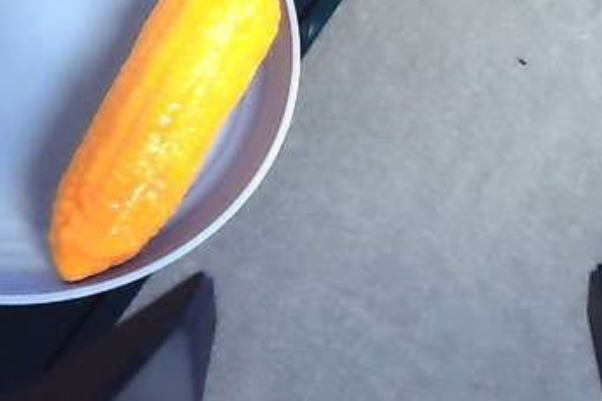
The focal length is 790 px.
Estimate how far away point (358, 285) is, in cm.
35.4
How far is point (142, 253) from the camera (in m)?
0.300
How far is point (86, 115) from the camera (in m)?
0.320
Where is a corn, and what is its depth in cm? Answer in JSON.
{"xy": [166, 119], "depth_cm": 29.2}
